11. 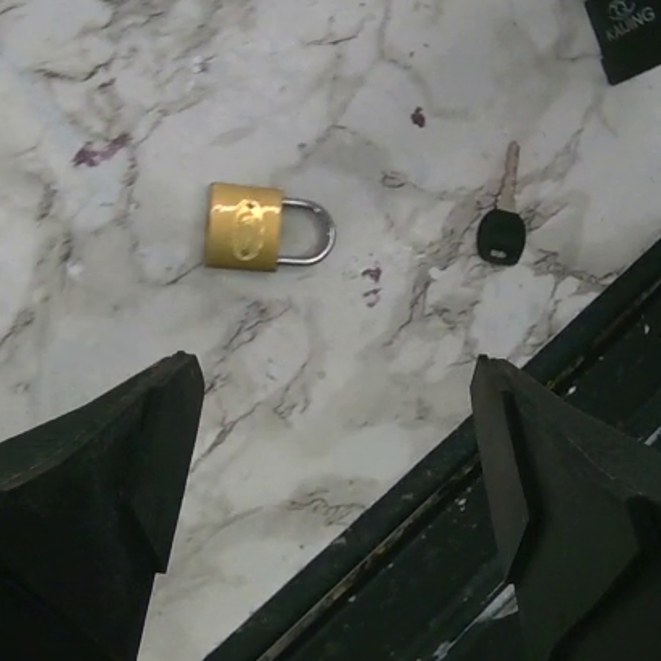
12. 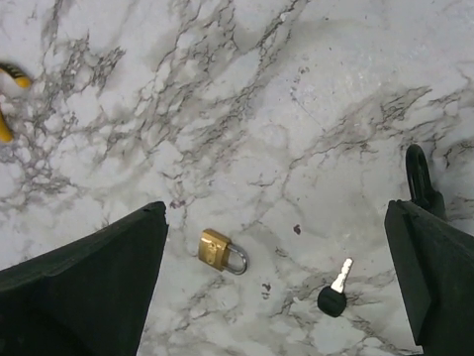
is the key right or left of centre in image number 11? right
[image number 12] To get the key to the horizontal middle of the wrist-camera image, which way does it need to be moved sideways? left
